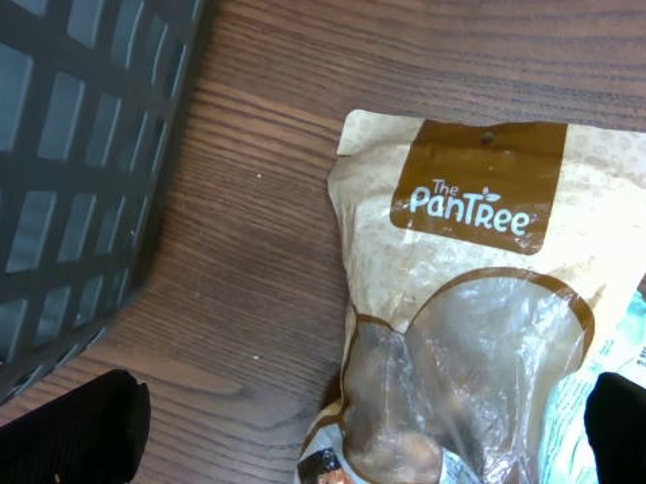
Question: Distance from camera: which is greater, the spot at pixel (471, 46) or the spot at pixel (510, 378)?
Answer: spot at pixel (471, 46)

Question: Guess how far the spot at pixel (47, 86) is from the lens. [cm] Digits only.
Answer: 12.6

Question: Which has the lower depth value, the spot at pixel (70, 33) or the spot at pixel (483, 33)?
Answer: spot at pixel (70, 33)

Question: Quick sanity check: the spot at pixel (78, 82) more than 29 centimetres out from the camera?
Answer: no

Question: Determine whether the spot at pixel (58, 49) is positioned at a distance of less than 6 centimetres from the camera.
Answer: no

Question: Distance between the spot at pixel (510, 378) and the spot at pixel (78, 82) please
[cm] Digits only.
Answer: 19.2

